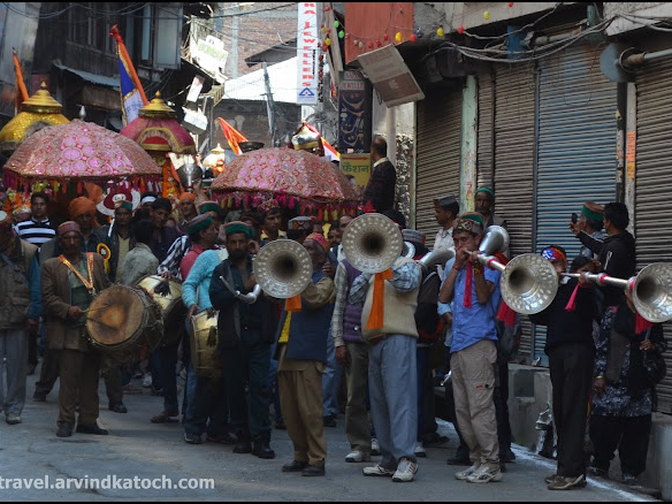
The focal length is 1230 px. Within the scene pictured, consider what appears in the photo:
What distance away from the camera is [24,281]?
34.7 ft

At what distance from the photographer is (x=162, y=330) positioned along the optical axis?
420 inches

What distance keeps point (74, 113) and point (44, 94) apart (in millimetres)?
11303

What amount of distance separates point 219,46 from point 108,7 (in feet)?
32.1

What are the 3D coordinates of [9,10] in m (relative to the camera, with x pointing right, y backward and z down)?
(-6.81, -25.67, -5.03)

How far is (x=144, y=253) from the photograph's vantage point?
11.9 meters

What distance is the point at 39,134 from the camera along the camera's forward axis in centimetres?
1448

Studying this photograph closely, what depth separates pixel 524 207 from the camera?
1352 centimetres

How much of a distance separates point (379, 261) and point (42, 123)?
12847 millimetres

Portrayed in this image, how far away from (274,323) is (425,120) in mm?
7566

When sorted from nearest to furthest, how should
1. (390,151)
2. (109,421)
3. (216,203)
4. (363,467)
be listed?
(363,467)
(109,421)
(216,203)
(390,151)

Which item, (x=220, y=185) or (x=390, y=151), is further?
(x=390, y=151)

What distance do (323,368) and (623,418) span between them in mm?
2203

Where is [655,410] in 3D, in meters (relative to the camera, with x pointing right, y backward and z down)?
(2.46, -9.54, 1.22)

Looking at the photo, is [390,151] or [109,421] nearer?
[109,421]

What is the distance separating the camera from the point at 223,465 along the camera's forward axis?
29.8 ft

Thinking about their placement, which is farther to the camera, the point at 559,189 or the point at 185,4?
the point at 185,4

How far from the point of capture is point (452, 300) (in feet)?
30.0

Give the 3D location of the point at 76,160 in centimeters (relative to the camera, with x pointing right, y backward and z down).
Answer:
(-291, -1381, -103)

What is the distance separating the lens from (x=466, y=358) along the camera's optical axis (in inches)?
348

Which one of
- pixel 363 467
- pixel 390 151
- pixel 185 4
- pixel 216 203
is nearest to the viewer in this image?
pixel 363 467

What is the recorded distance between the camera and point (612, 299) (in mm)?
8972

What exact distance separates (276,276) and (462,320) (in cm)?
139
